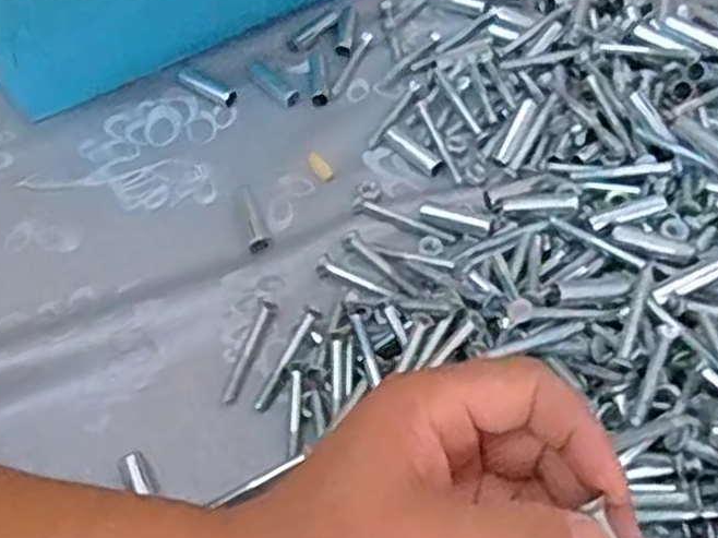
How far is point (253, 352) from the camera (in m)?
0.42
